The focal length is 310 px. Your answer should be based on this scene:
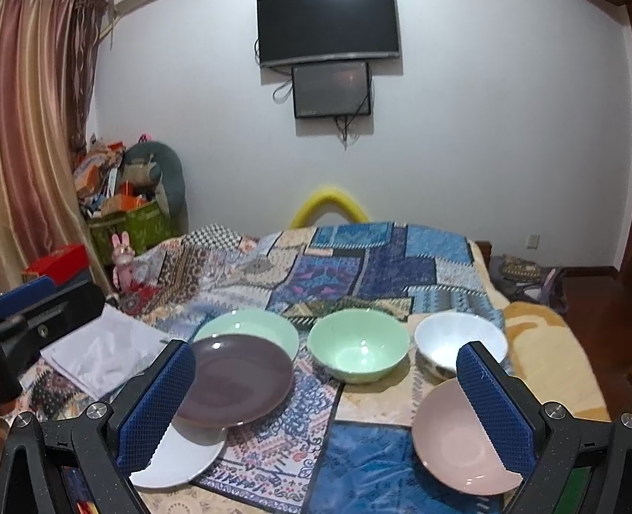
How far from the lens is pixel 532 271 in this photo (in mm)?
1267

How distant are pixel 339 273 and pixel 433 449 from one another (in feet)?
1.945

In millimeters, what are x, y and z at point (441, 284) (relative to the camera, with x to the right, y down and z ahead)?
(278, 61, 650)

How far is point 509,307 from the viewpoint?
1.563 feet

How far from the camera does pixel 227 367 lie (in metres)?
0.424

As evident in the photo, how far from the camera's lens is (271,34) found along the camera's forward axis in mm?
1272

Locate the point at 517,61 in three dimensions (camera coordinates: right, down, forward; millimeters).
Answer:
(1066, -1051, 1145)

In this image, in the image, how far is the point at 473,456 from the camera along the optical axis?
25.8 centimetres

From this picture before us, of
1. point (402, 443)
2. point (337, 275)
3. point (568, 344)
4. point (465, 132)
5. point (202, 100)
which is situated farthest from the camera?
point (202, 100)

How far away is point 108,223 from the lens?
1.391 meters

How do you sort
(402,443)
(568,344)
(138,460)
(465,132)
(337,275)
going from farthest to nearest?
1. (465,132)
2. (337,275)
3. (568,344)
4. (402,443)
5. (138,460)

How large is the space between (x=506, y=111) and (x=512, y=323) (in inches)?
54.96

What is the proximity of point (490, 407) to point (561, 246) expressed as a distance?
205.8cm

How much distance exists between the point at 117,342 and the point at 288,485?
0.657 metres

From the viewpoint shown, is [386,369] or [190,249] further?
[190,249]

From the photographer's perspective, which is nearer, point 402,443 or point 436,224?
point 402,443

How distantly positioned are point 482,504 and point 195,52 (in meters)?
2.074

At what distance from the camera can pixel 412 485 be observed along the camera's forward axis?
0.240 m

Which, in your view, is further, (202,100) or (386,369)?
(202,100)

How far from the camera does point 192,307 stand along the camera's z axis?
0.718 meters

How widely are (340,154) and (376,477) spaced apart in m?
1.497

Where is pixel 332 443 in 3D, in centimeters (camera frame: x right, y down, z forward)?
(1.8, 21.0, 30.5)

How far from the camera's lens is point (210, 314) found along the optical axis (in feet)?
2.365
